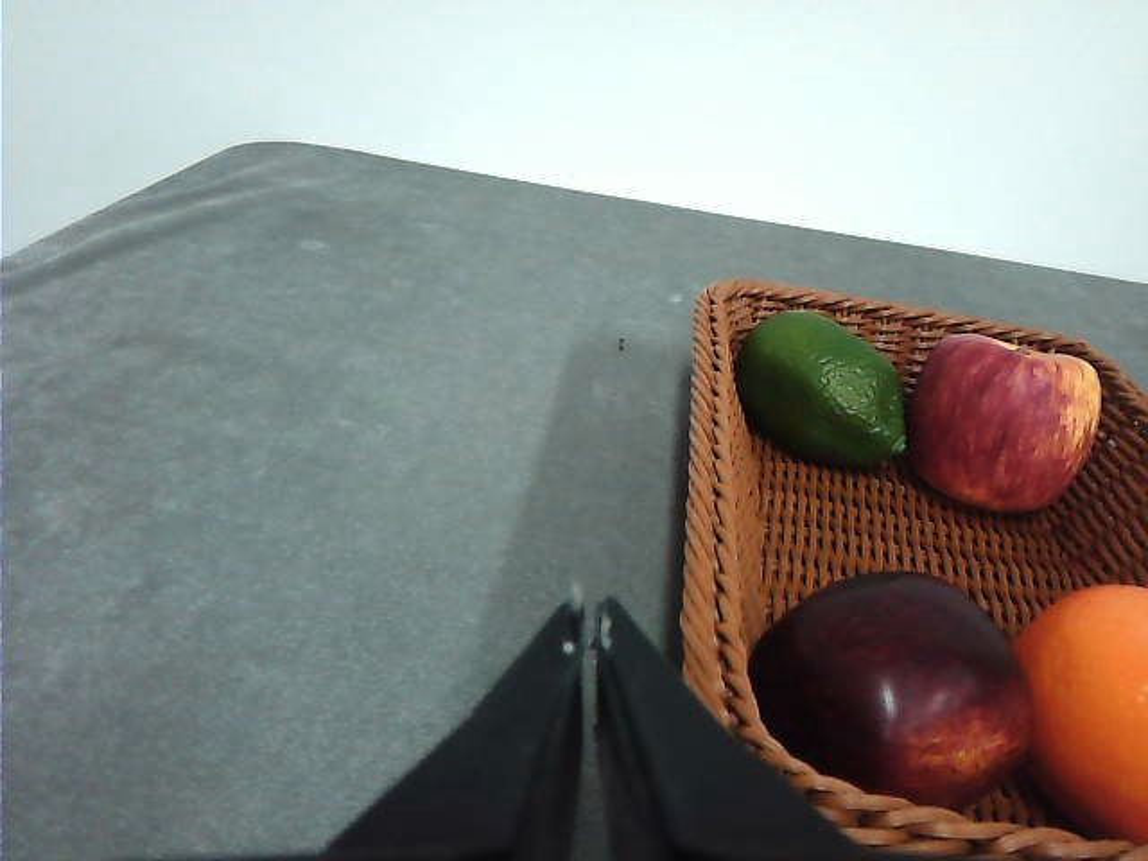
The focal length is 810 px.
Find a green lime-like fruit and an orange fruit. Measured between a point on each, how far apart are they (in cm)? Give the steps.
Green lime-like fruit: at (822, 388), depth ~ 34.2 cm
Orange fruit: at (1095, 707), depth ~ 20.3 cm
Offset across the image ~ 9.1 cm
Depth offset = 34.2 - 20.3 = 13.9 cm
Distance = sqrt(offset across the image**2 + depth offset**2) = sqrt(9.1**2 + 13.9**2) = 16.6 cm
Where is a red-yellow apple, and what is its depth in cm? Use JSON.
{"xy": [1001, 420], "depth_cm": 31.9}
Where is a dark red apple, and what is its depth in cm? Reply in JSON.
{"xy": [890, 682], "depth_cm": 19.4}
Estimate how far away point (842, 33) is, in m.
0.628
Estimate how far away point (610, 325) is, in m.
0.489
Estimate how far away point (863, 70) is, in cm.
64.1
